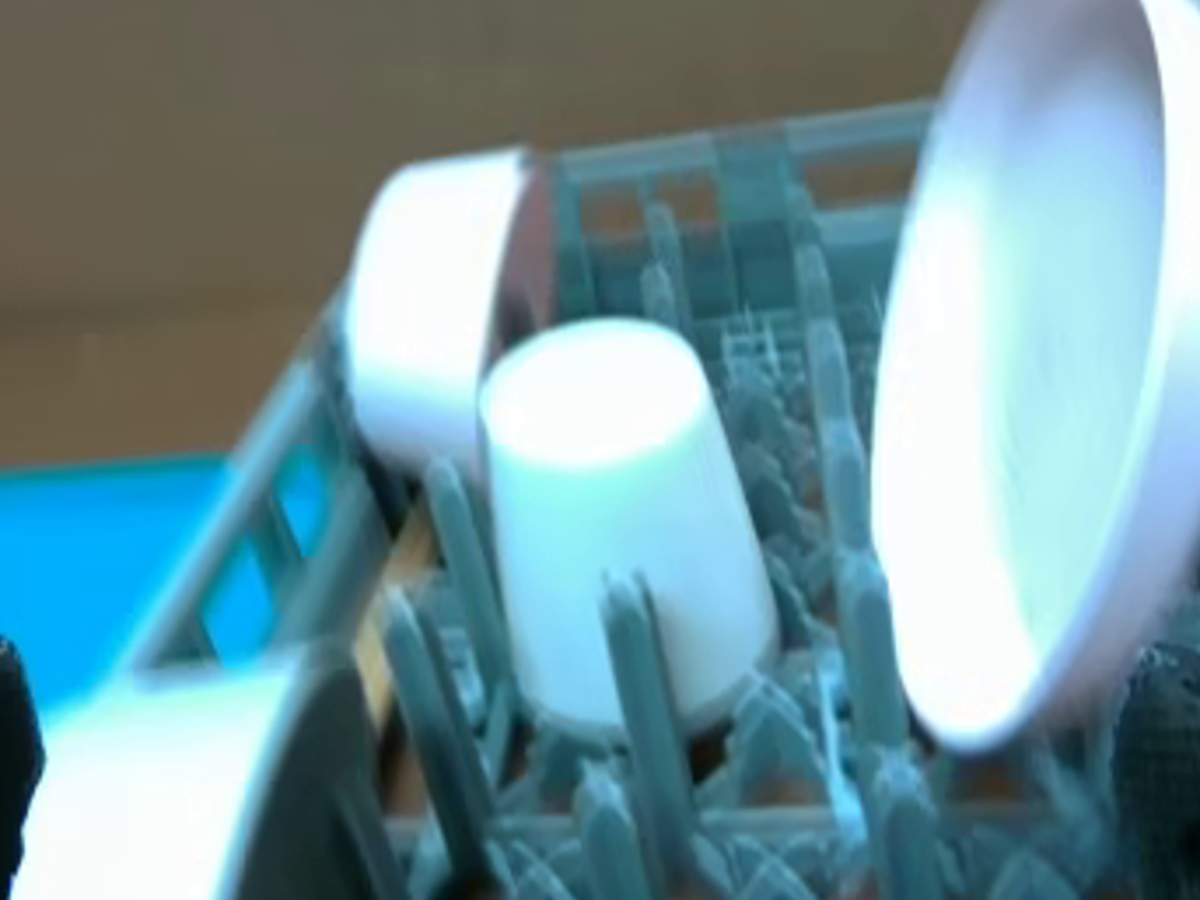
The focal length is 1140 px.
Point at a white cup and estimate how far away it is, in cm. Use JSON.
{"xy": [617, 495], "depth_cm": 26.5}
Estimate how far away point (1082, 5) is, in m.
0.263
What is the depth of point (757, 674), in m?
0.296
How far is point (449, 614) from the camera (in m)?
0.338
